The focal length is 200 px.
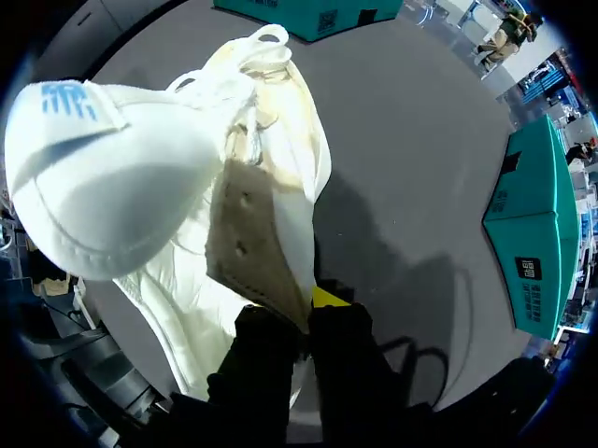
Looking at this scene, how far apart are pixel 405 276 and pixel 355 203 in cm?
10.7

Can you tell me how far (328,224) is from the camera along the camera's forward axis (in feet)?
0.684

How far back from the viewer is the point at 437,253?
0.680 ft

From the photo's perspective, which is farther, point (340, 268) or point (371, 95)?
point (371, 95)

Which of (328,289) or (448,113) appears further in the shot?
(448,113)

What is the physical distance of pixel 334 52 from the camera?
0.234 meters

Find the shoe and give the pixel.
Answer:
(169, 178)

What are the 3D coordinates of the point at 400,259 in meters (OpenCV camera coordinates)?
(0.113, 0.051, 0.206)

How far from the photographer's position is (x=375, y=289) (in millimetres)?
202

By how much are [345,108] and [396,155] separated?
88 mm

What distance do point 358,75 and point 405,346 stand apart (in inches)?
15.23

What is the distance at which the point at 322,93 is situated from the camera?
224mm

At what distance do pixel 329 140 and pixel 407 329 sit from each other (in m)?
0.258

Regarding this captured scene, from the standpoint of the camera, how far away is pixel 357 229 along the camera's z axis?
0.208m

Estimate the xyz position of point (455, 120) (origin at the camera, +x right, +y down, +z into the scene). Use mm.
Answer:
(254, -157, 228)

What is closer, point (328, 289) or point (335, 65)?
point (328, 289)

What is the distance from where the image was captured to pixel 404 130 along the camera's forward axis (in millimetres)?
222

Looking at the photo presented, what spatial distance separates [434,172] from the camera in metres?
0.218
